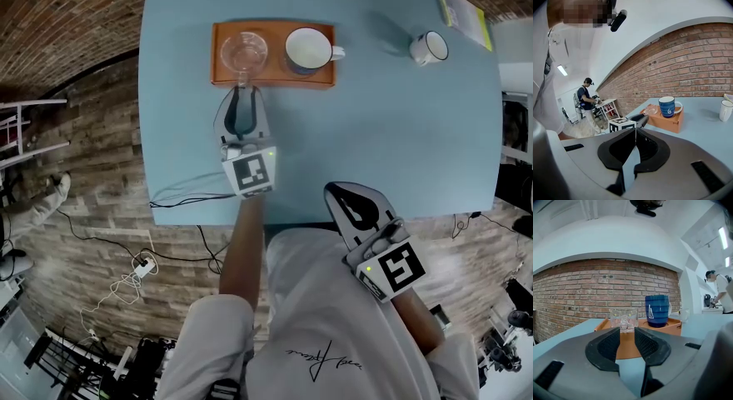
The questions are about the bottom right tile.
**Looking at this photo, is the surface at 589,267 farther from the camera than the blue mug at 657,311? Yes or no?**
Yes

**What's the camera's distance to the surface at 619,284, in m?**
0.589m

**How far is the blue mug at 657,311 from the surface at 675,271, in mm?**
1012mm

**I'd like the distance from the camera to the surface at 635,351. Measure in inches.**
4.5in

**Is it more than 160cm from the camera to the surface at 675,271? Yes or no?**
No

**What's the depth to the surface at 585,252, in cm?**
39.0cm

